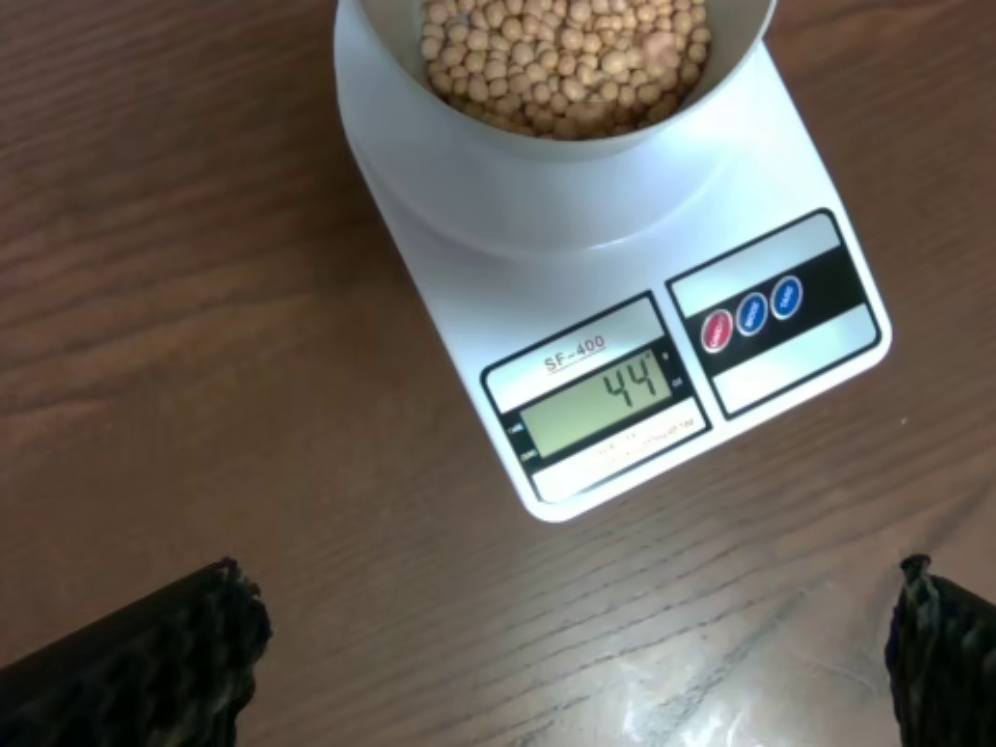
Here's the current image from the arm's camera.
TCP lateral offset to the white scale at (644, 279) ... Right by 22 millimetres
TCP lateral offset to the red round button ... Right by 49 millimetres
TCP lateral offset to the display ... Right by 16 millimetres
